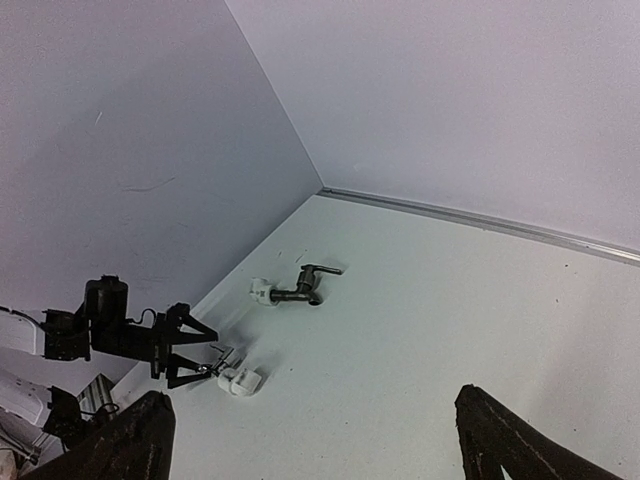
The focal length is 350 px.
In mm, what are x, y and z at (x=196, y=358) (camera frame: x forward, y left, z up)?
(602, 220, -223)

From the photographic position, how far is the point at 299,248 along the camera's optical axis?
0.740 metres

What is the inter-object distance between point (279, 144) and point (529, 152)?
22.45 inches

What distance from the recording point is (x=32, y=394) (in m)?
0.398

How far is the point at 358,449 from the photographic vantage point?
36.3 cm

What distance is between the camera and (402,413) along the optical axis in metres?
0.377

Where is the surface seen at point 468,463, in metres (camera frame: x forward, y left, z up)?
(0.080, -0.046, -0.066)

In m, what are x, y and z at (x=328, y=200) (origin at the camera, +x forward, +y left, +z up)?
(0.841, -0.039, 0.098)

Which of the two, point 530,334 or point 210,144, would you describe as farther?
point 210,144

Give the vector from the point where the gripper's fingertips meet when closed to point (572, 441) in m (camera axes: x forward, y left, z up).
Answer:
(0.155, -0.272, -0.161)

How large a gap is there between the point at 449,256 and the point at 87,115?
0.711 meters

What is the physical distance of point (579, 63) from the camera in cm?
28.7

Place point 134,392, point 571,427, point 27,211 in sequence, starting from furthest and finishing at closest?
point 134,392
point 27,211
point 571,427

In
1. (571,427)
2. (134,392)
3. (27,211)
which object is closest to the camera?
(571,427)

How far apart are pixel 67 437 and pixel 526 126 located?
883 millimetres

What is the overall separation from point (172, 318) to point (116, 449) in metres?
0.463

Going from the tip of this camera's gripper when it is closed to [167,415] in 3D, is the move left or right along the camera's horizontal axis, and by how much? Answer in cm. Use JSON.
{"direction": "left", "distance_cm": 4.8}

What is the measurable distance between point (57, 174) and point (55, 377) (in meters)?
0.452

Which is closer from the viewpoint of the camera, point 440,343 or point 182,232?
point 440,343

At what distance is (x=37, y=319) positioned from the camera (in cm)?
39.0

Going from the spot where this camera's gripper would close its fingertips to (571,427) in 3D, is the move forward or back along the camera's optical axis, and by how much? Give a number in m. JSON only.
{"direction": "forward", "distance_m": 0.166}

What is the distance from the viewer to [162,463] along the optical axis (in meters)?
0.083

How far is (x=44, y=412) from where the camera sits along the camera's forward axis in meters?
0.398

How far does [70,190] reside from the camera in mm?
552

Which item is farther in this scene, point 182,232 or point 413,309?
point 182,232

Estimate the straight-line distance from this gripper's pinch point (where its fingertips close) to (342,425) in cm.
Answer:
35.8

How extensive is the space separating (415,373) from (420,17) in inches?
19.25
